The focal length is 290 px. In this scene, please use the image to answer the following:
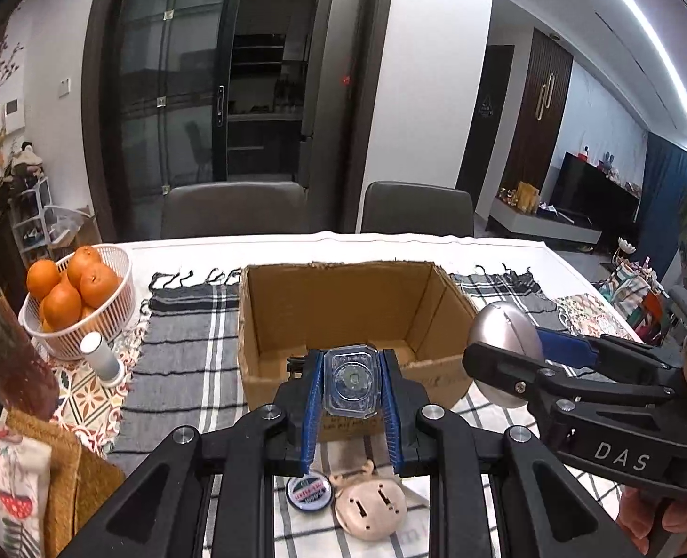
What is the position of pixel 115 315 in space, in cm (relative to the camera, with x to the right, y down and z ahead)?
(-36.3, 5.6, 35.3)

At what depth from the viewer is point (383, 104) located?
4.122 ft

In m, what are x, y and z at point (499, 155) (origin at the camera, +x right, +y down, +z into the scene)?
(1.612, -1.296, 2.510)

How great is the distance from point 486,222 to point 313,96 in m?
2.289

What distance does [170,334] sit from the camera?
391 mm

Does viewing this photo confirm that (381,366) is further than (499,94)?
No

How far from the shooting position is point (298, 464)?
6.1cm

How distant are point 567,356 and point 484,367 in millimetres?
67

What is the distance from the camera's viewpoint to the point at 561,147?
229.7 centimetres

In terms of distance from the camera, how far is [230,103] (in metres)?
2.823

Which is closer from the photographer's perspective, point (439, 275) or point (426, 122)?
point (439, 275)

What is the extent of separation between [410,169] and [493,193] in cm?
170.3

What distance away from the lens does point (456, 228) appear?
0.835 meters

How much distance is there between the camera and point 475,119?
283.8cm

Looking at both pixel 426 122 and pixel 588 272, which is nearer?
pixel 426 122

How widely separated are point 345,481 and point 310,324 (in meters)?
0.199

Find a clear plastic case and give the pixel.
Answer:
(353, 379)

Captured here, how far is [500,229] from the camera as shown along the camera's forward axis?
2606 mm
